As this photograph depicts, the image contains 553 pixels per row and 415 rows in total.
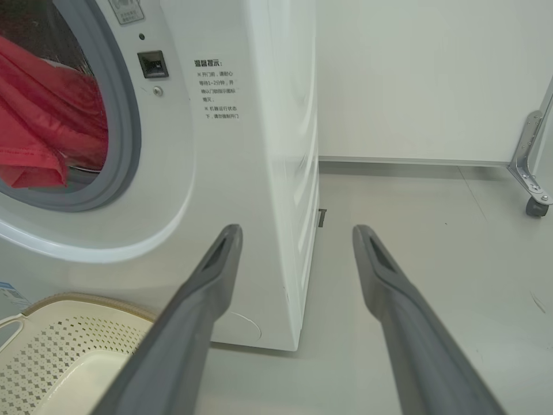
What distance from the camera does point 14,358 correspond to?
40.3cm

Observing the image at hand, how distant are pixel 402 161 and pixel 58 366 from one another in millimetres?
903

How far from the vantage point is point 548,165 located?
85.0 cm

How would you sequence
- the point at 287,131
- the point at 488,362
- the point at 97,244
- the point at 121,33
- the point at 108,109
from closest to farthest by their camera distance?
the point at 121,33
the point at 108,109
the point at 287,131
the point at 97,244
the point at 488,362

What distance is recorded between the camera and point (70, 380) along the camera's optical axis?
0.461 m

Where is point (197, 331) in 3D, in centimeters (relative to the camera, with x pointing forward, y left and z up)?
(6.8, 1.9, -2.9)

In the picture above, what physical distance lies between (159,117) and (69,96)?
113 millimetres

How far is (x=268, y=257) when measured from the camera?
31.6 cm

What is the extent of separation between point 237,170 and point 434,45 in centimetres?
63.6

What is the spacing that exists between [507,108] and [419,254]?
17.16 inches

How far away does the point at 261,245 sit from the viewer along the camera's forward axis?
0.306m

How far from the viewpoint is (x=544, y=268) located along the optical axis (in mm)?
554

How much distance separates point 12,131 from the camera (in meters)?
0.257

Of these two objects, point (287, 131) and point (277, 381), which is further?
point (277, 381)

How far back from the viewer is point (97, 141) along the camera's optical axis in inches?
12.15

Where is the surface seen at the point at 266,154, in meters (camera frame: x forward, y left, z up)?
(0.239, 0.009, 0.045)

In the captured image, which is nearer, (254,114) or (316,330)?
(254,114)

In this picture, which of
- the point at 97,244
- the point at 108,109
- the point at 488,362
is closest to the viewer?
the point at 108,109

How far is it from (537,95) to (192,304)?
90.6cm

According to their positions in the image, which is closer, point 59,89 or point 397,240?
point 59,89

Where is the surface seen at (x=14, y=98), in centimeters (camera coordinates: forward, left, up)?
(25.3, 23.7, 9.9)

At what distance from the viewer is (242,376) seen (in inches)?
17.48

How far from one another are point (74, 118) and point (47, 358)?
1.299 feet
